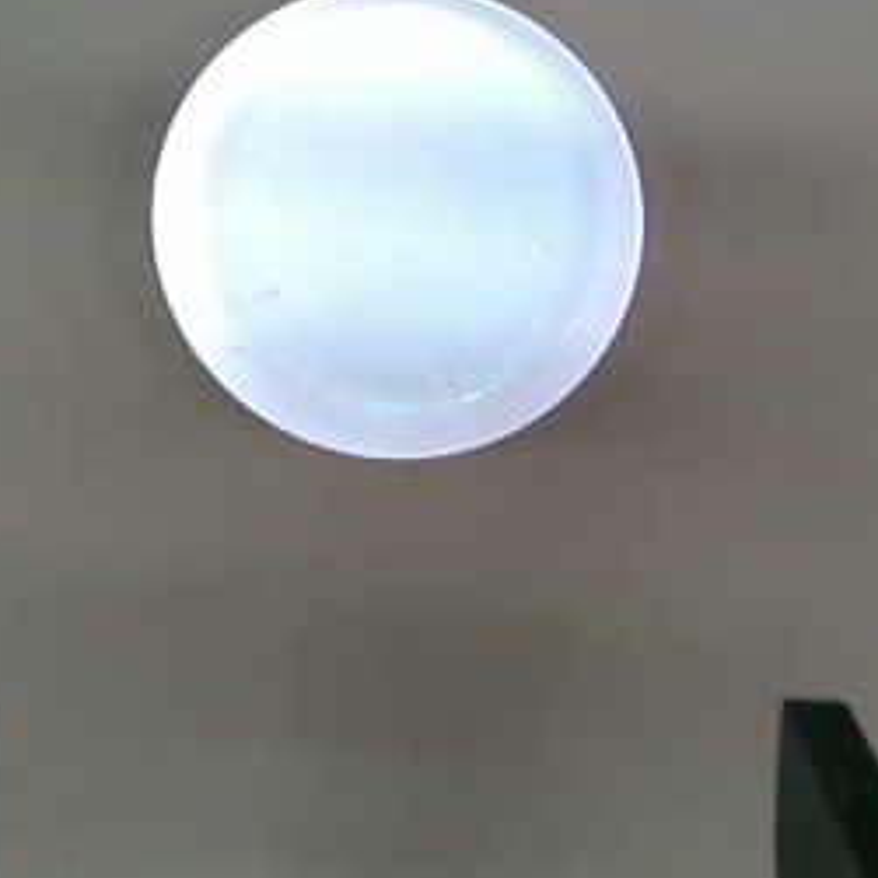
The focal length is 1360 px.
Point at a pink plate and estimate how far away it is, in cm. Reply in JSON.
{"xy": [400, 218], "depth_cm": 52.3}
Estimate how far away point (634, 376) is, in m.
0.541
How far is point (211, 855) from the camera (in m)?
0.593
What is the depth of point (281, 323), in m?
0.531
